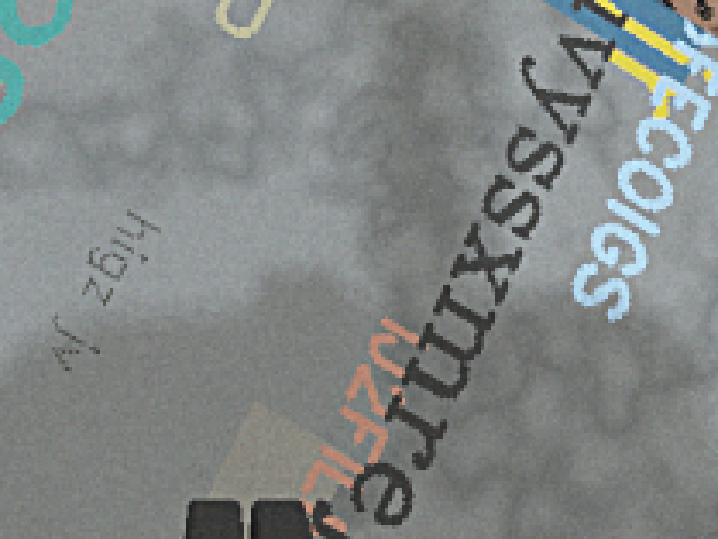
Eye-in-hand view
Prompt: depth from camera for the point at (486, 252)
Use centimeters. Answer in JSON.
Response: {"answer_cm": 24.5}

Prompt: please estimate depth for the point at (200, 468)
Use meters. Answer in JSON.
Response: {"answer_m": 0.223}

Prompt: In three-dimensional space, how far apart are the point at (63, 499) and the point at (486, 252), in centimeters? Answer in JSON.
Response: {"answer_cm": 7.0}

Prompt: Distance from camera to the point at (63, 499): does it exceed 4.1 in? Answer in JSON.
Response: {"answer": true}

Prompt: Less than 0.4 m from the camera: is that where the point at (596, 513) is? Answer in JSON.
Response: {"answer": true}

